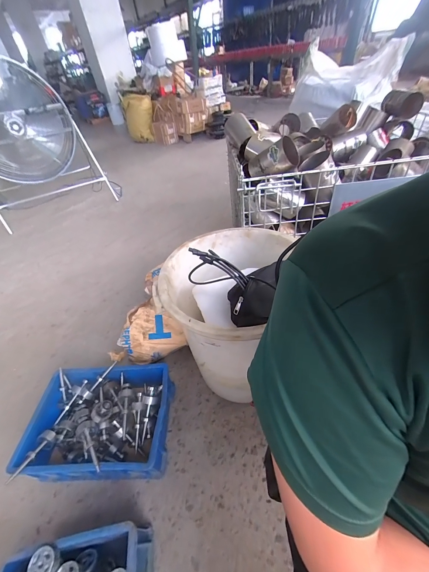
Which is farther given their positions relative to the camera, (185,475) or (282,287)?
(185,475)

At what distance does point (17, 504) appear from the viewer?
0.71 meters

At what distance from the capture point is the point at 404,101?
0.92m

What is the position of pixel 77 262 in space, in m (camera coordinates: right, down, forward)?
(-0.900, -0.154, 1.595)

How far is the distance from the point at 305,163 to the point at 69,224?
1.97 meters

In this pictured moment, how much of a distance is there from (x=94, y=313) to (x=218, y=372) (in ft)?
2.75

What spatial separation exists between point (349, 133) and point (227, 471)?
1280mm

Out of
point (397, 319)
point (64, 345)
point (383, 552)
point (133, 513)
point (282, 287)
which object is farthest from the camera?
point (64, 345)

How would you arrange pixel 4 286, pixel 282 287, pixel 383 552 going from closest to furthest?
pixel 282 287
pixel 383 552
pixel 4 286

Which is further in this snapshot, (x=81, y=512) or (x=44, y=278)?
(x=44, y=278)

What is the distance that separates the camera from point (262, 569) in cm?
56.7

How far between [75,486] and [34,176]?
245.4 cm

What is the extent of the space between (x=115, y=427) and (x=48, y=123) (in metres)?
2.40

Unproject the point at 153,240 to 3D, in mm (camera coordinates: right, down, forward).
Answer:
(-404, -304, 1606)

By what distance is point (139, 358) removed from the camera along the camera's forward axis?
2.993ft

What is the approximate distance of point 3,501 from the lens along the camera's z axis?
0.71 m

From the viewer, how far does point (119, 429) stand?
2.307 ft

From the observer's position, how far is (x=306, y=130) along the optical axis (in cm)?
101.0

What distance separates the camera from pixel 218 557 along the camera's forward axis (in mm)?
591

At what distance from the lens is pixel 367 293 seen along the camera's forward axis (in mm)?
146

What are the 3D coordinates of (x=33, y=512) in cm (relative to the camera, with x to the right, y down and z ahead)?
(-51.1, 64.2, 68.8)

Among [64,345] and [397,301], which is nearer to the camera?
[397,301]

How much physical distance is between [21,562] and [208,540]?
1.364 feet
